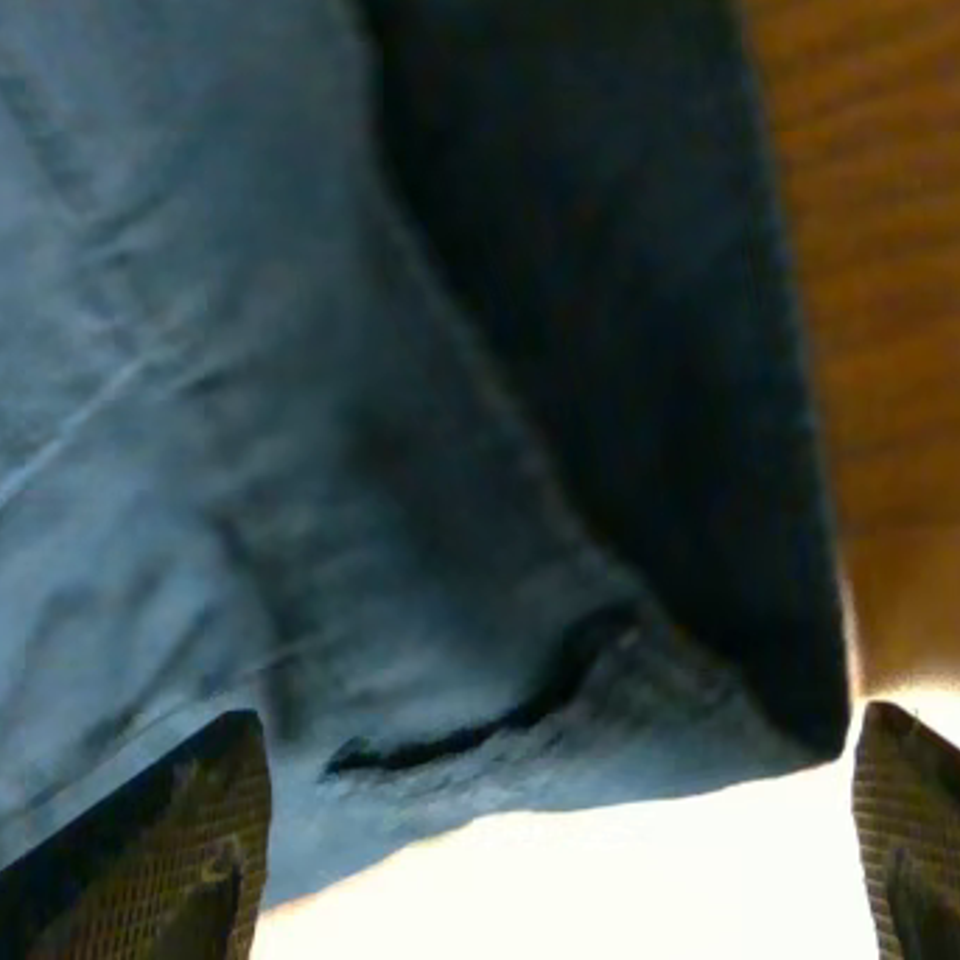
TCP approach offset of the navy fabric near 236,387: 1.0 in
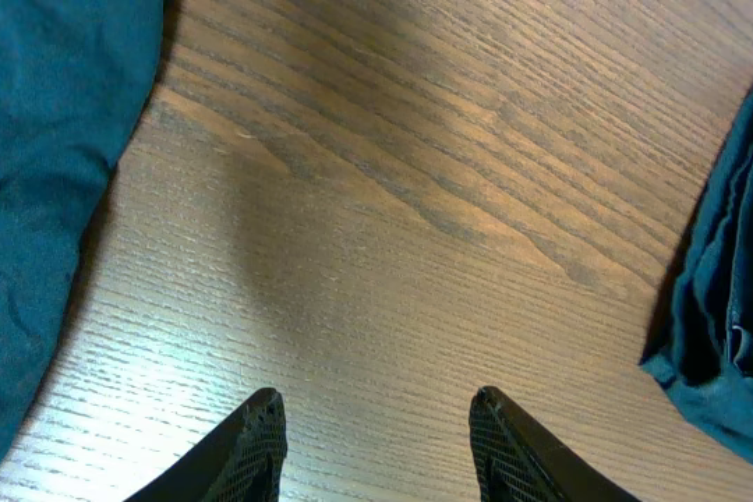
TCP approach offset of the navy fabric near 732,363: 5.4 in
